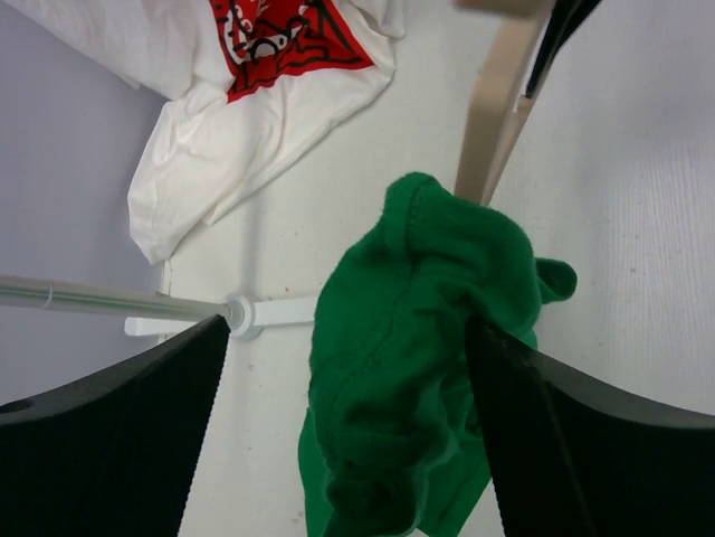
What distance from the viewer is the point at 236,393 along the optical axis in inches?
21.78

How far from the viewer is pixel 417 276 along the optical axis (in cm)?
12.5

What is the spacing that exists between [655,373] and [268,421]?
0.42m

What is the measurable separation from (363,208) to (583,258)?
244 millimetres

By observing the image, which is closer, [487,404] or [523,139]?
[487,404]

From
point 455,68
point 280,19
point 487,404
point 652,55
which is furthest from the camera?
point 280,19

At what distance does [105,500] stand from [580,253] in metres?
0.44

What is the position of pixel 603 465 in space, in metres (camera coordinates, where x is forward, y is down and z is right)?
(0.069, 0.031, 0.038)

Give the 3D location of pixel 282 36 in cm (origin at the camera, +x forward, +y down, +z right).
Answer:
(57.9, -31.5, -11.1)

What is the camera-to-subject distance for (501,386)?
10.8 centimetres

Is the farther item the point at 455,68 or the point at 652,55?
the point at 455,68

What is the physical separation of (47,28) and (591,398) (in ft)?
2.24

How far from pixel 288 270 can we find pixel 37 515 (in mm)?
484

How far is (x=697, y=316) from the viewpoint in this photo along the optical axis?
38.4 cm

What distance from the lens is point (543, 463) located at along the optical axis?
0.09 meters

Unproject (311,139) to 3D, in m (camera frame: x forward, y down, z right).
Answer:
(0.552, -0.168, -0.068)

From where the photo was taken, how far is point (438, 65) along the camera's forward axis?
1.665ft

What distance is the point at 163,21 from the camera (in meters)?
0.53

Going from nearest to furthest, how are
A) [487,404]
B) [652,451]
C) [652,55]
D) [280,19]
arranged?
[652,451], [487,404], [652,55], [280,19]

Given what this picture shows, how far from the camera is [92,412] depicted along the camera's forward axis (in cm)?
8.0

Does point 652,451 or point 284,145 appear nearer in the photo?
point 652,451

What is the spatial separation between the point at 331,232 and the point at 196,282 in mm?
213

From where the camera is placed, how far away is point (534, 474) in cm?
9.0
